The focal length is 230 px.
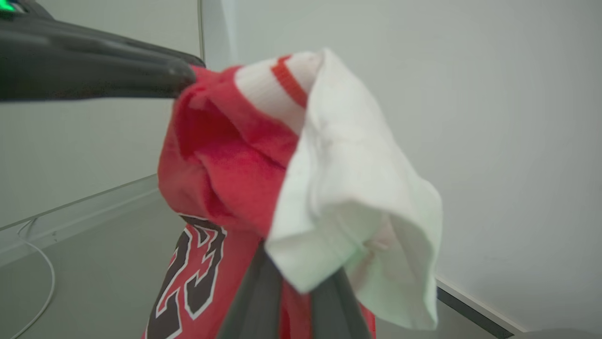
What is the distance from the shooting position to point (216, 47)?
70.3 centimetres

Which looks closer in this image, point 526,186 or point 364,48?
point 526,186

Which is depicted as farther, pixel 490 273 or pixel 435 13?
pixel 490 273

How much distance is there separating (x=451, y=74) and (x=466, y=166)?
0.525 ft

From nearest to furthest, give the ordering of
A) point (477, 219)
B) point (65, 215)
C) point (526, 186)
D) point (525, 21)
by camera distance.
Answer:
1. point (525, 21)
2. point (526, 186)
3. point (477, 219)
4. point (65, 215)

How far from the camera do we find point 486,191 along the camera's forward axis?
392 millimetres

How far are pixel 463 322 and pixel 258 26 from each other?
0.84 meters

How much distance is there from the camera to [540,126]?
1.047ft

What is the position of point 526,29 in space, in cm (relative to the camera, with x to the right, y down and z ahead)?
(31.8, -22.1, 29.7)

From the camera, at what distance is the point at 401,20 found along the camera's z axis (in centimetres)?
39.1

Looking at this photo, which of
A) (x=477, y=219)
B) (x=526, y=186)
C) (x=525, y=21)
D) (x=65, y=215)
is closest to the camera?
(x=525, y=21)

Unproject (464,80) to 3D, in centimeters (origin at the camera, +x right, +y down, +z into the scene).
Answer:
(27.2, -17.6, 36.8)

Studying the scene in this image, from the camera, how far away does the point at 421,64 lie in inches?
15.74

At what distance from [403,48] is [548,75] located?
0.708ft

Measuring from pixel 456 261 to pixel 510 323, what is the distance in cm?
14.5

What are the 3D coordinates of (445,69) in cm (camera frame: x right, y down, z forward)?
(24.6, -20.0, 38.1)

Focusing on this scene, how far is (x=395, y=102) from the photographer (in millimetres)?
445

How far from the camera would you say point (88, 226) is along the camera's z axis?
57.4cm

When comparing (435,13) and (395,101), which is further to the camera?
(395,101)

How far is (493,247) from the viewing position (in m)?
0.41

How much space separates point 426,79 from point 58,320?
780mm

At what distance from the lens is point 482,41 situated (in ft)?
1.10

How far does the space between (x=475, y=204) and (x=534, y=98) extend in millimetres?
187
